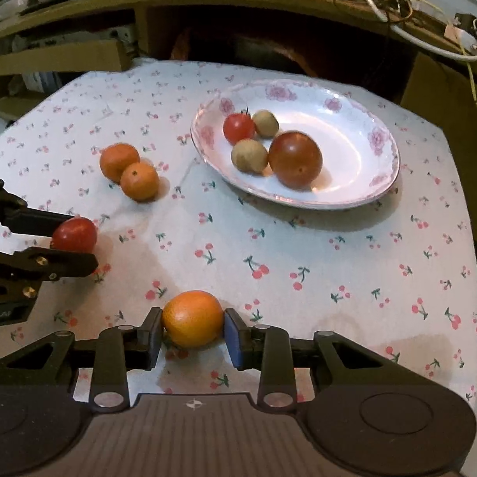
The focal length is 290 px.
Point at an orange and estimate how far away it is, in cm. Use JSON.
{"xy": [192, 318], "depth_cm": 13.0}
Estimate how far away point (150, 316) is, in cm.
12.5
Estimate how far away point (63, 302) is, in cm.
18.3
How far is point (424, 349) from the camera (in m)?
0.134
